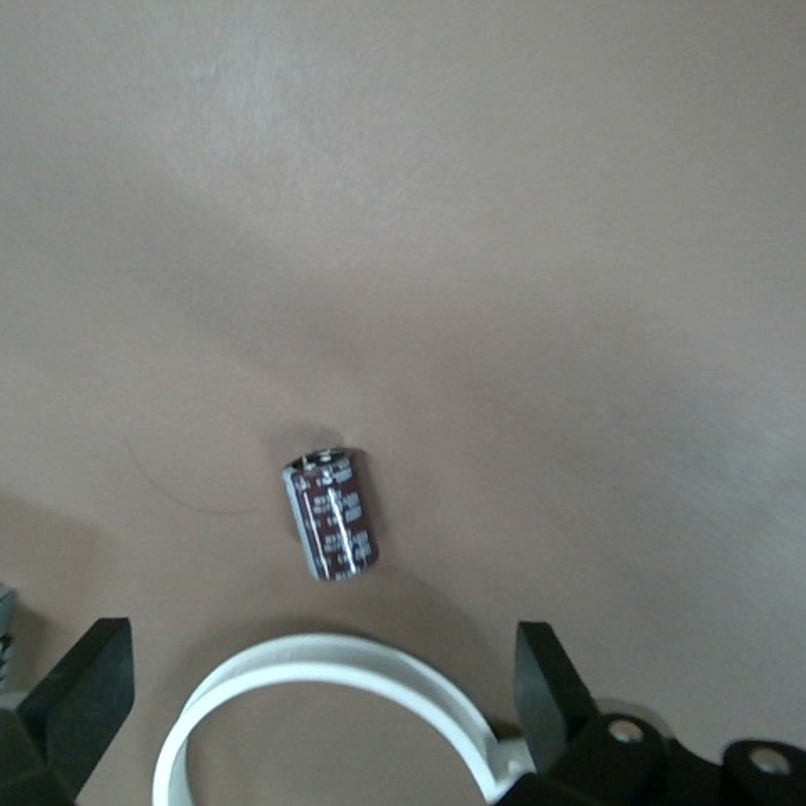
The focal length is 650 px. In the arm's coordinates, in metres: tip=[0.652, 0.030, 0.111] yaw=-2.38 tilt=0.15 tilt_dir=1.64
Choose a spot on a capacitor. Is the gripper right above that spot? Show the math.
Capacitor: at (328, 502)
Spot straight below the gripper: (360, 521)
Error right in the image ≈ -0.012 m
Error up in the image ≈ 0.009 m
Image right, in the arm's axes = (cos(yaw), sin(yaw)) = (cos(-2.38), sin(-2.38)) = (-0.724, -0.690)
Image up, in the arm's axes = (-sin(yaw), cos(yaw)) = (0.690, -0.724)
Move = error right × image right + error up × image up = -0.012 × (-0.724, -0.690) + 0.009 × (0.690, -0.724) = (0.015, 0.002) m
New position = tip + move = (0.652, 0.030) + (0.015, 0.002) = (0.667, 0.032) m
Distance to move = √(0.015² + 0.002²) = 0.015 m
Lined up (within 0.02 m)? 0.015 < 0.02, so yes
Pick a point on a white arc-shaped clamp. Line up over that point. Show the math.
White arc-shaped clamp: at (350, 662)
Spot straight below the gripper: (360, 521)
Error right in the image ≈ -0.007 m
Error up in the image ≈ -0.068 m
Image right, in the arm's axes = (cos(yaw), sin(yaw)) = (cos(-2.38), sin(-2.38)) = (-0.724, -0.690)
Image up, in the arm's axes = (-sin(yaw), cos(yaw)) = (0.690, -0.724)
Move = error right × image right + error up × image up = -0.007 × (-0.724, -0.690) + (-0.068) × (0.690, -0.724) = (-0.042, 0.054) m
New position = tip + move = (0.652, 0.030) + (-0.042, 0.054) = (0.610, 0.084) m
Distance to move = √((-0.042)² + 0.054²) = 0.068 m
Lined up before the move (within 0.02 m)? 0.068 ≥ 0.02, so no
